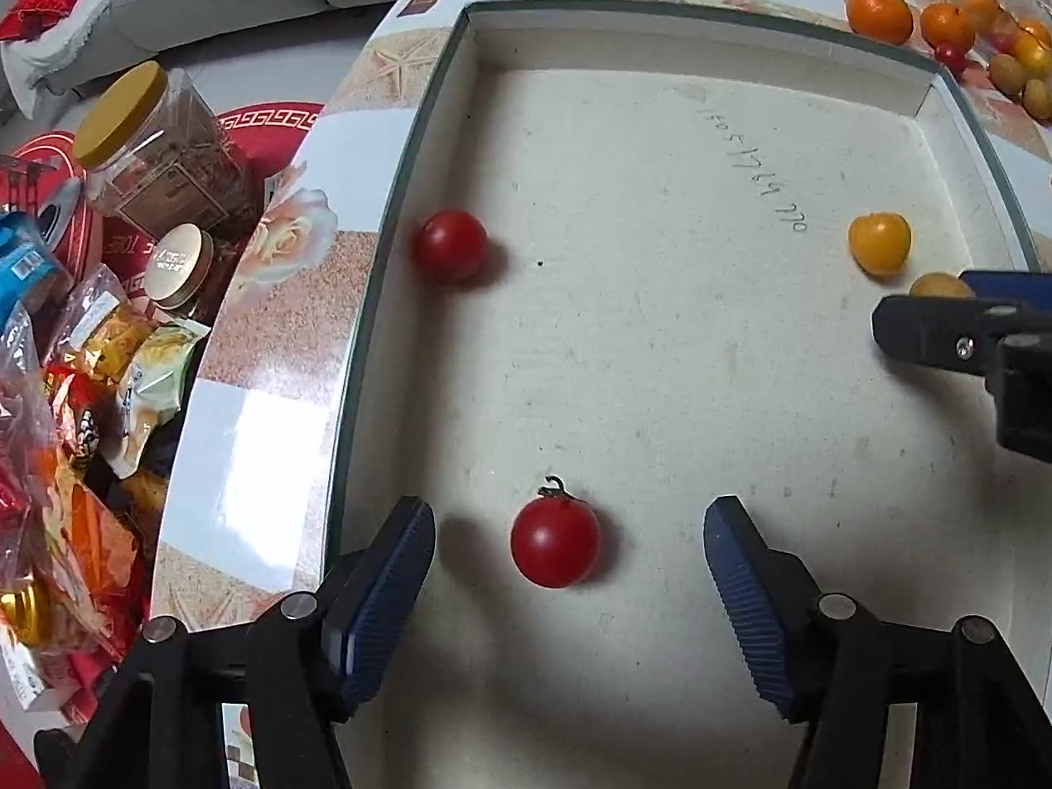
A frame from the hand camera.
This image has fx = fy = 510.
[request] Which way would a fan aimed from the yellow cherry tomato at column 878, row 238 at the red cherry tomato at column 556, row 529 push the air, right or left as seen by the camera?
[reply] left
[request] If the yellow cherry tomato at column 878, row 238 rolls and bumps the red cherry tomato at column 556, row 529, does the red cherry tomato at column 556, row 529 get pushed left or right as the camera sees it?
[reply] left
[request] If rows were numbered upward starting from the bottom edge, which of the red cherry tomato at column 556, row 529 or the yellow cherry tomato at column 878, row 238 would be in a higher-numbered row?
[reply] the yellow cherry tomato
